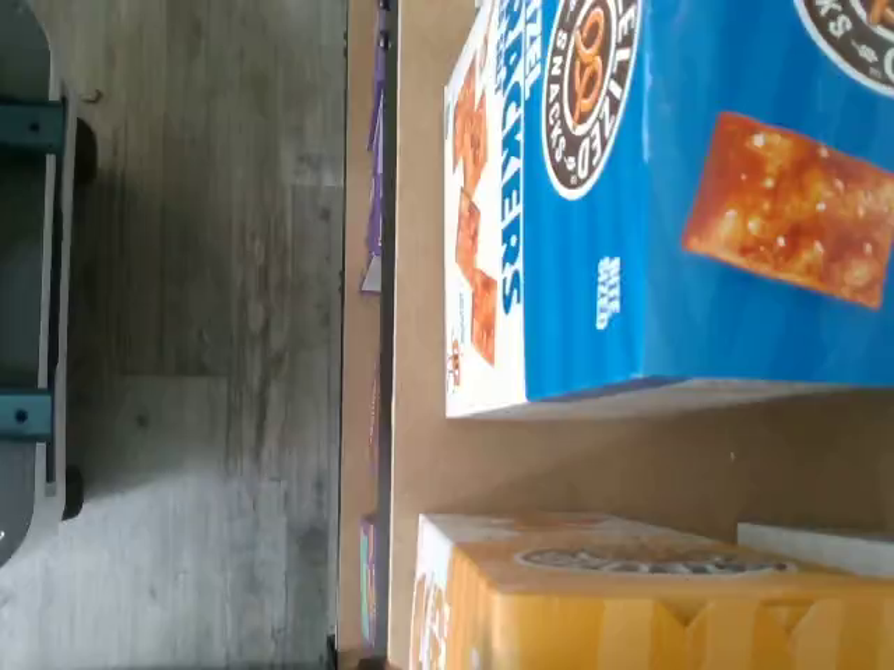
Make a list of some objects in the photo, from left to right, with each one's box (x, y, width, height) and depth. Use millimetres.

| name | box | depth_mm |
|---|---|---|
| gray cart | [0, 0, 95, 565] | 689 |
| blue cracker box | [444, 0, 450, 416] | 141 |

